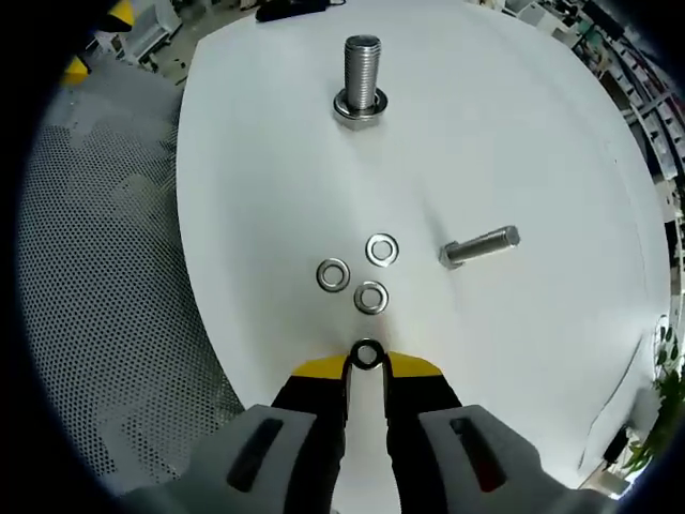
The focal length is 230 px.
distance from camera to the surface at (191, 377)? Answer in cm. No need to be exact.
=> 11 centimetres
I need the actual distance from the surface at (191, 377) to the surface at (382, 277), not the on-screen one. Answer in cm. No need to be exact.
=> 16 centimetres
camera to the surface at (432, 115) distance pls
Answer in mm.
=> 145 millimetres
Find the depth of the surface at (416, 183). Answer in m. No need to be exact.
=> 0.14 metres
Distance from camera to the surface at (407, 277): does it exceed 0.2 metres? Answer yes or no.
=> No
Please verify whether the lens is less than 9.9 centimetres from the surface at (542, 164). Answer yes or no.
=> No
